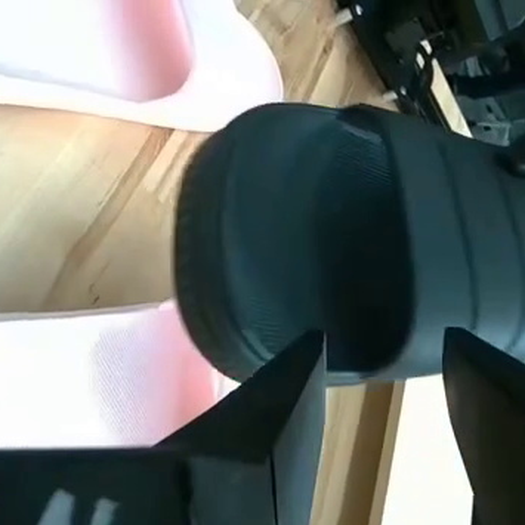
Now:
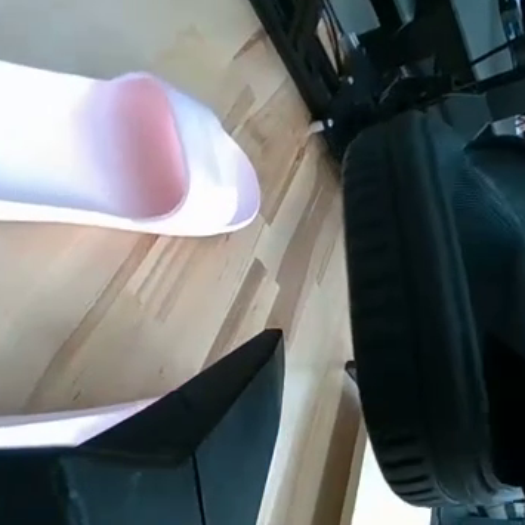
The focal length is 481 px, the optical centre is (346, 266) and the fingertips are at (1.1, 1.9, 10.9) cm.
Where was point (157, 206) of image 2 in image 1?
[162, 88]
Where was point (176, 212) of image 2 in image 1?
[184, 93]
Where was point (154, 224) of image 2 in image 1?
[162, 109]
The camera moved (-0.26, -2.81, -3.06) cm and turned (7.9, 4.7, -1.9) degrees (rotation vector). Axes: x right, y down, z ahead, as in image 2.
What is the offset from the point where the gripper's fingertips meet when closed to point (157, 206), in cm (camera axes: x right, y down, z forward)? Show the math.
Match in image 1: (162, 88)
Lens distortion: small
Corrected for the turn = (162, 88) rotated by (-7.9, -4.7, 1.9) degrees = (129, 149)
Shift in y = 149 - 206 = -57 px
Pixels from centre = 149 - 266 = -117 px
Depth = (focal length × move down - pixels from centre × move ahead) / shift = (481 × (-2.81) - (-117) × (-3.06)) / (-57) = (-1351.61 - 358.02) / (-57) = -1709.63 / (-57) = 30.0 cm
Right of the camera = (x - centre x) × depth / focal length = (157 - 346) × 30.0 / 481 = -11.8 cm
Down from the camera = (y - centre y) × depth / focal length = (206 - 266) × 30.0 / 481 = -3.7 cm
From the fingertips = (right, down, depth) - fingertips = (-11.8, -3.7, 30.0) - (1.1, 1.9, 10.9) = (-12.9, -5.6, 19.1) cm
If I closed now, would that point be between the fingertips? no
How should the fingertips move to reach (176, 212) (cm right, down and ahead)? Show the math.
Match in image 1: (184, 93)
Lens distortion: small
Corrected for the turn = (184, 93) rotated by (-7.9, -4.7, 1.9) degrees = (151, 155)
Shift in y = 155 - 212 = -57 px
Pixels from centre = 155 - 266 = -111 px
Depth = (focal length × move down - pixels from centre × move ahead) / shift = (481 × (-2.81) - (-111) × (-3.06)) / (-57) = (-1351.61 - 339.66) / (-57) = -1691.27 / (-57) = 29.7 cm
Right of the camera = (x - centre x) × depth / focal length = (176 - 346) × 29.7 / 481 = -10.5 cm
Down from the camera = (y - centre y) × depth / focal length = (212 - 266) × 29.7 / 481 = -3.3 cm
From the fingertips = (right, down, depth) - fingertips = (-10.5, -3.3, 29.7) - (1.1, 1.9, 10.9) = (-11.6, -5.2, 18.8) cm
If I closed now, would that point be between the fingertips? no
